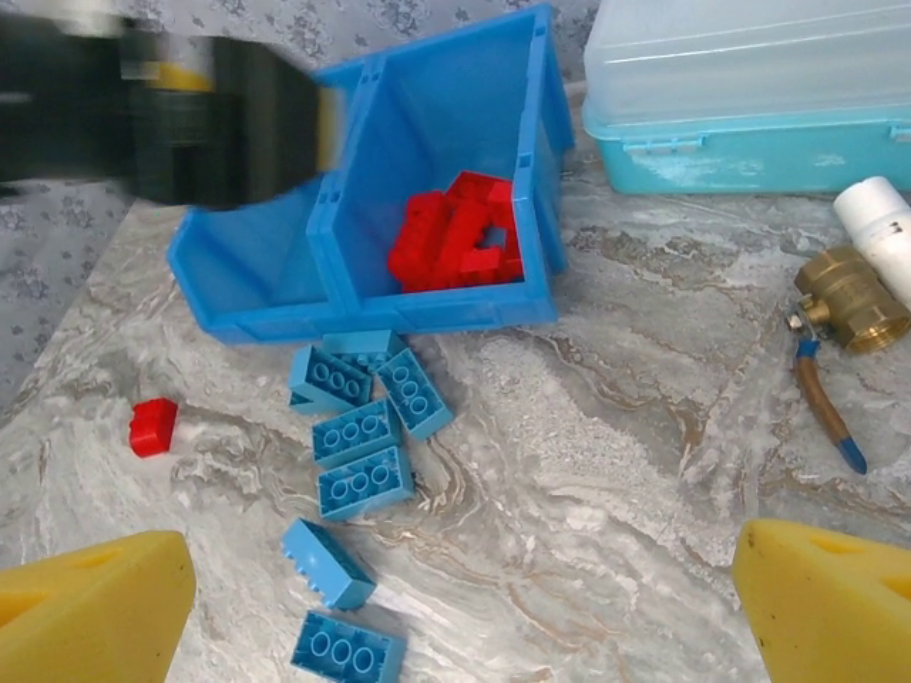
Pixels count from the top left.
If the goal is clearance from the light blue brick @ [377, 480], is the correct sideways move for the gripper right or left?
right
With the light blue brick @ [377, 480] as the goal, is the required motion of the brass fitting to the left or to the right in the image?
left
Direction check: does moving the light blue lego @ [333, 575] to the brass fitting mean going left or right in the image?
right
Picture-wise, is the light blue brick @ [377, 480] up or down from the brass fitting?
down
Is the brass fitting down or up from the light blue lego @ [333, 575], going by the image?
up
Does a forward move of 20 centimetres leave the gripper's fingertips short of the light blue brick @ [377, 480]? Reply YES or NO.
YES
